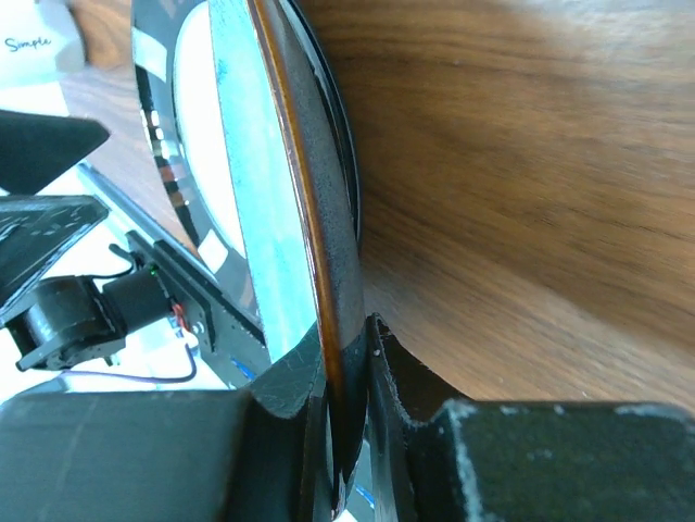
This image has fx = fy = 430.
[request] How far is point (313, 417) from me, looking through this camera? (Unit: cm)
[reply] 7.2 centimetres
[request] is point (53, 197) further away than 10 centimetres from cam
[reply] yes
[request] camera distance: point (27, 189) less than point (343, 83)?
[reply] no
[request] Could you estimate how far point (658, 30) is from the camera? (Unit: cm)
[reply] 10.9 centimetres
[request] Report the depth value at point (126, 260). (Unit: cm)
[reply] 56.1 centimetres
